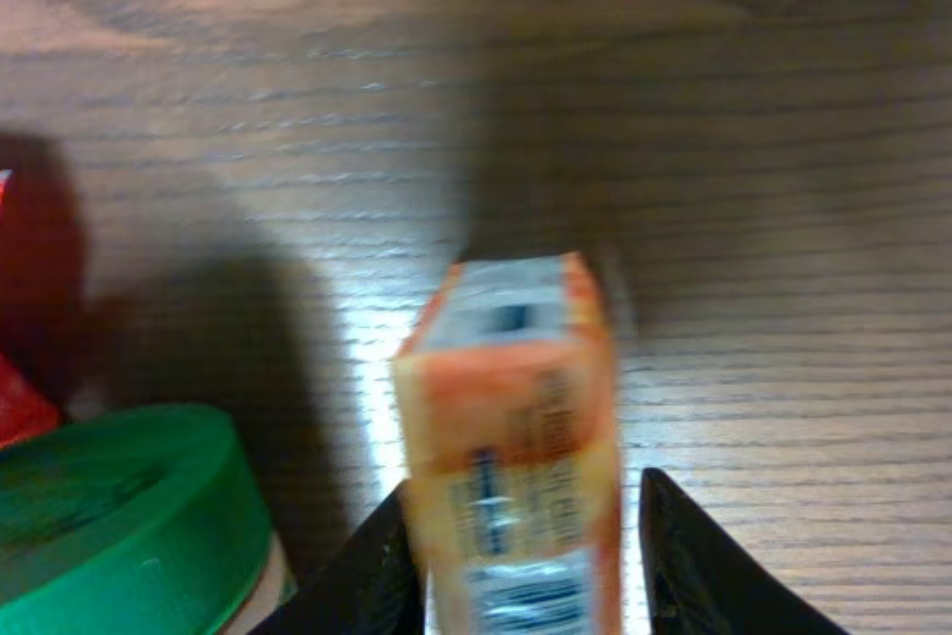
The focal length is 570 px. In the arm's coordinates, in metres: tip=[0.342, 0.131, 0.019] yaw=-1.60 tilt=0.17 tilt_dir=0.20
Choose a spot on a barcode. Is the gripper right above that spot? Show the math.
Barcode: pixel (531, 597)
Where the gripper would land: (519, 525)
Error right in the picture ≈ 0.003 m
Error up in the picture ≈ 0.001 m
Picture right, in the arm's axes = (cos(yaw), sin(yaw)) = (cos(-1.60), sin(-1.60)) = (-0.029, -1.000)
Picture up, in the arm's axes = (-sin(yaw), cos(yaw)) = (1.000, -0.029)
Move = error right * picture right + error up * picture up = 0.003 * (-0.029, -1.000) + 0.001 * (1.000, -0.029) = (0.001, -0.003) m
Target = tip + move = (0.342, 0.131) + (0.001, -0.003) = (0.343, 0.128) m
Distance to move = sqrt(0.001^2 + (-0.003)^2) = 0.003 m
Lined up (within 0.02 m)? 0.003 < 0.02, so yes
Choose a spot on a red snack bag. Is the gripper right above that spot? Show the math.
Red snack bag: pixel (6, 413)
Where the gripper would land: (519, 525)
Error right in the picture ≈ -0.102 m
Error up in the picture ≈ 0.010 m
Picture right, in the arm's axes = (cos(yaw), sin(yaw)) = (cos(-1.60), sin(-1.60)) = (-0.029, -1.000)
Picture up, in the arm's axes = (-sin(yaw), cos(yaw)) = (1.000, -0.029)
Move = error right * picture right + error up * picture up = -0.102 * (-0.029, -1.000) + 0.010 * (1.000, -0.029) = (0.013, 0.102) m
Target = tip + move = (0.342, 0.131) + (0.013, 0.102) = (0.355, 0.233) m
Distance to move = sqrt(0.013^2 + 0.102^2) = 0.103 m
Lined up (within 0.02 m)? 0.103 >= 0.02, so no
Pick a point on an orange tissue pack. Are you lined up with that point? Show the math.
Orange tissue pack: pixel (503, 364)
Where the gripper would land: (519, 525)
Error right in the picture ≈ -0.001 m
Error up in the picture ≈ 0.034 m
Picture right, in the arm's axes = (cos(yaw), sin(yaw)) = (cos(-1.60), sin(-1.60)) = (-0.029, -1.000)
Picture up, in the arm's axes = (-sin(yaw), cos(yaw)) = (1.000, -0.029)
Move = error right * picture right + error up * picture up = -0.001 * (-0.029, -1.000) + 0.034 * (1.000, -0.029) = (0.034, 0.000) m
Target = tip + move = (0.342, 0.131) + (0.034, 0.000) = (0.376, 0.131) m
Distance to move = sqrt(0.034^2 + 0.000^2) = 0.034 m
Lined up (within 0.02 m)? 0.034 >= 0.02, so no
